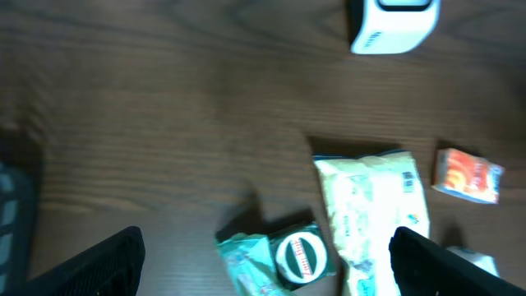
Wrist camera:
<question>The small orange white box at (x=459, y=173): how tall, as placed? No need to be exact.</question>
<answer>Approx. 33 millimetres.</answer>
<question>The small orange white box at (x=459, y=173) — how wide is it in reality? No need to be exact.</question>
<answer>Approx. 51 millimetres.</answer>
